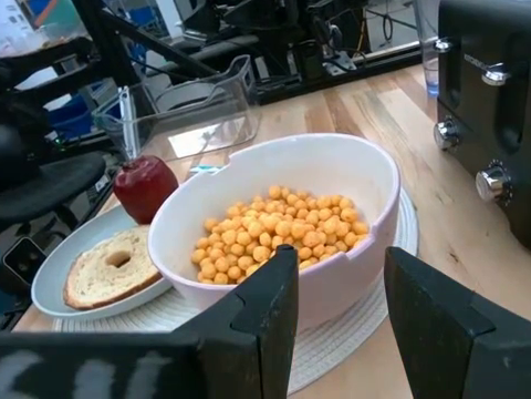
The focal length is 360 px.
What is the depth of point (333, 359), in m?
0.24
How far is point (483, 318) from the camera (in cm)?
6.4
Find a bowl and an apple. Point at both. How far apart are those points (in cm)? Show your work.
Bowl: pixel (328, 164), depth ≈ 31.9 cm
Apple: pixel (145, 181), depth ≈ 38.4 cm
Gap in the image plane ≈ 19.2 cm
Depth gap = 38.4 − 31.9 = 6.5 cm
Total distance = √(gap in the image plane² + depth gap²) = √(19.2² + 6.5²) = 20.3 cm
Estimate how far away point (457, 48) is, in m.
0.34
